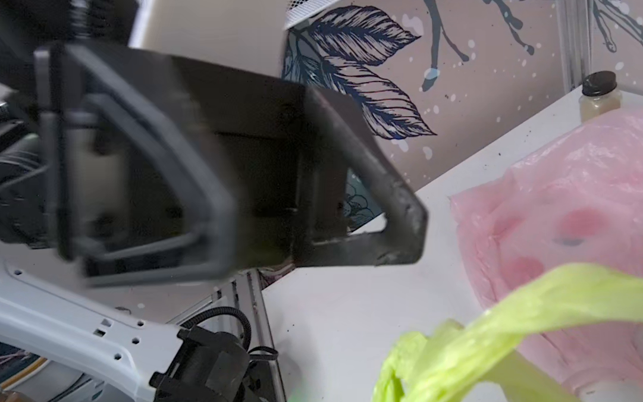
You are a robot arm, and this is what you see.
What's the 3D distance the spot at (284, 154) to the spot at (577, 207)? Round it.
49cm
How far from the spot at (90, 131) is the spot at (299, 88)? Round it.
7cm
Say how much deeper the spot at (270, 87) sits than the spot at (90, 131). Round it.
3cm
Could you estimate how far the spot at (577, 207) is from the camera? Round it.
49cm
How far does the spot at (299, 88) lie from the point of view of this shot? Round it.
16cm
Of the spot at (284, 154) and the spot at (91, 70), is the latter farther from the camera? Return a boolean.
false
